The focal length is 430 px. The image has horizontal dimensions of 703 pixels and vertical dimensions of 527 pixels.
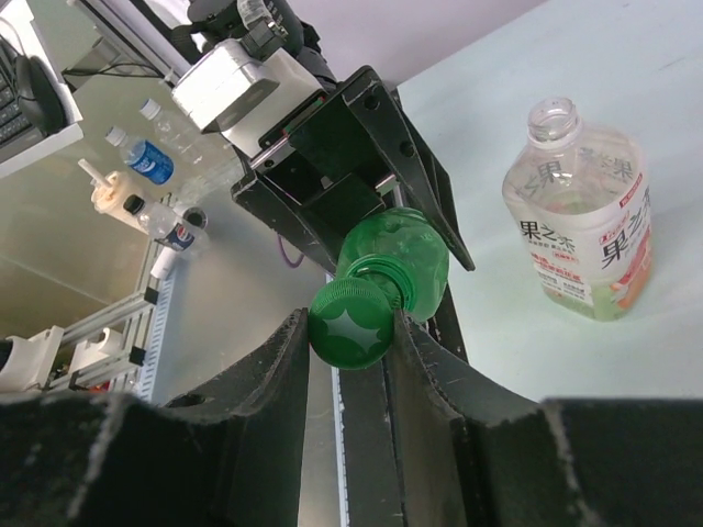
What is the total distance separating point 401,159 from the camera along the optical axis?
9.44 inches

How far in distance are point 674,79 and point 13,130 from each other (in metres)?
0.863

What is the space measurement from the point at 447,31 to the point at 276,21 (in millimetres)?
622

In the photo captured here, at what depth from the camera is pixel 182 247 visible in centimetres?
75.5

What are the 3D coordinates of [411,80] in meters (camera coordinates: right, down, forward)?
(0.095, -0.320, 0.739)

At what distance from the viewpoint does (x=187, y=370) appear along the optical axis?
667mm

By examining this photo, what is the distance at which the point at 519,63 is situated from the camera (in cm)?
61.8

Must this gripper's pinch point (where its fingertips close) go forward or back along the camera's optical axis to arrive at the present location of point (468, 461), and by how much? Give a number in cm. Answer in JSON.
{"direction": "back", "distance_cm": 9.8}

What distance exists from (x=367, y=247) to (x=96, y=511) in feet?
0.616

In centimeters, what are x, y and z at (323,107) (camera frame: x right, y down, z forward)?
(-1.8, -8.6, 23.3)

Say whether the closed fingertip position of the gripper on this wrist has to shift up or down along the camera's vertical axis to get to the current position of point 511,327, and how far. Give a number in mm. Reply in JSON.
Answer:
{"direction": "down", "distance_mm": 46}

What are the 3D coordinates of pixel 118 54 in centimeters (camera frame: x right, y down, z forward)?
(-39.0, -34.7, 69.4)

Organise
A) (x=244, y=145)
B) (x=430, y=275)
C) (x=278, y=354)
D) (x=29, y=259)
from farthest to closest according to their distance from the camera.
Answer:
(x=29, y=259)
(x=244, y=145)
(x=430, y=275)
(x=278, y=354)

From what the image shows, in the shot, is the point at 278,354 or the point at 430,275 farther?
the point at 430,275

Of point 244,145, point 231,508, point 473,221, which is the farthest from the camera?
point 473,221

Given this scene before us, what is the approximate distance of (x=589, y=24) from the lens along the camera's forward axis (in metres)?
0.583

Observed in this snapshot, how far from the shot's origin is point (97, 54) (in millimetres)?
691

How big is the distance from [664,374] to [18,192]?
1236mm

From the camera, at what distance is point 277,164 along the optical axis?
256 millimetres

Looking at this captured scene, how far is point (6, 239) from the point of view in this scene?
1097 mm

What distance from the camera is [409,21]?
2.323 feet

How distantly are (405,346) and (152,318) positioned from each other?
794mm

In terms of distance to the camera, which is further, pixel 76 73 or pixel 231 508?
pixel 76 73

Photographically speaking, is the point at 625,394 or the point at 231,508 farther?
the point at 625,394

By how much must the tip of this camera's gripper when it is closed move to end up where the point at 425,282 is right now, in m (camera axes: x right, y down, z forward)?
(0.033, -0.009, 0.051)

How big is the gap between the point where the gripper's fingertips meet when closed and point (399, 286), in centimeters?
3.6

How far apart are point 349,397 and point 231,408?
0.442 meters
